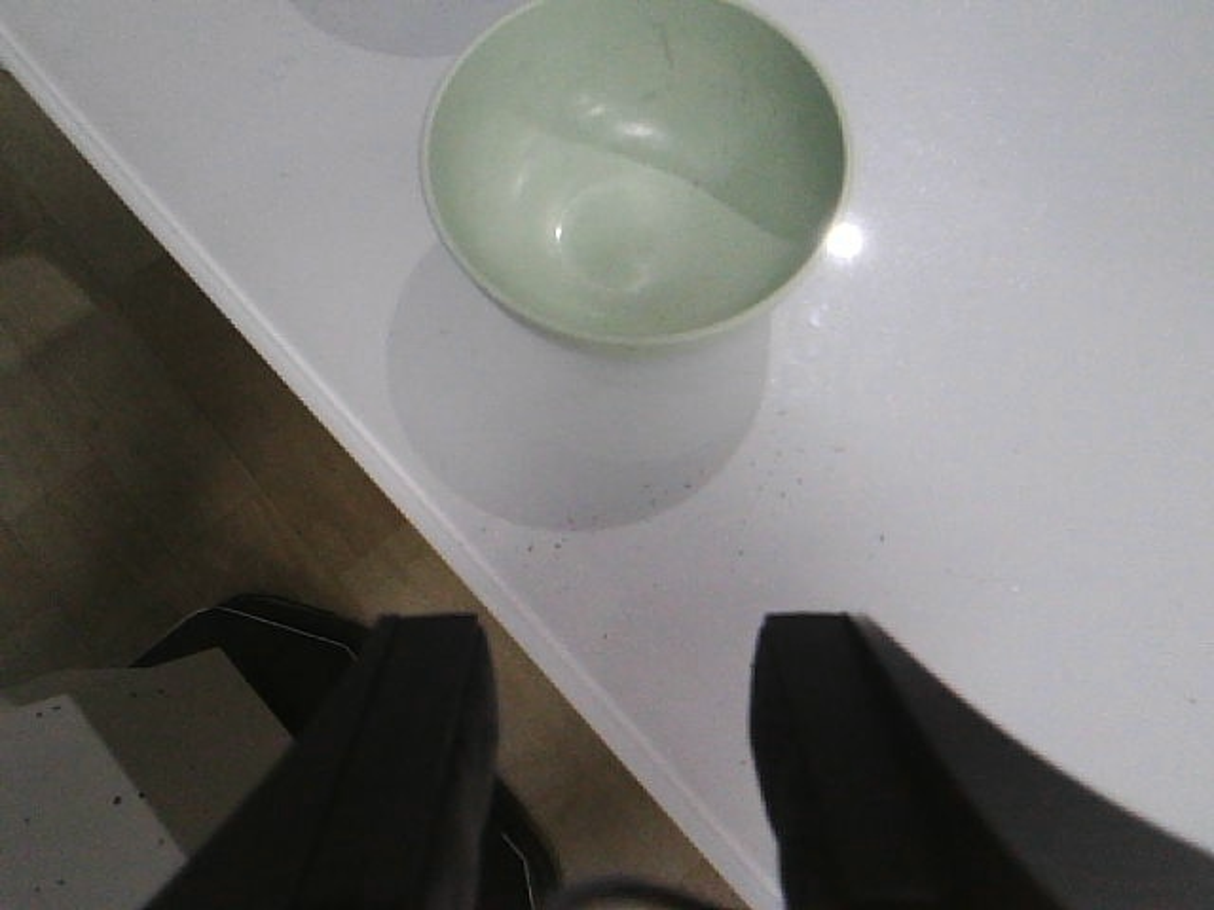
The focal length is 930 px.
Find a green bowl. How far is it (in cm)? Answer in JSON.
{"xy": [634, 162], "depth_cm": 35.1}
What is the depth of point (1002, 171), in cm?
35.7
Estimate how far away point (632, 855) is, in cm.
98.7
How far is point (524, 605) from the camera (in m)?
0.31
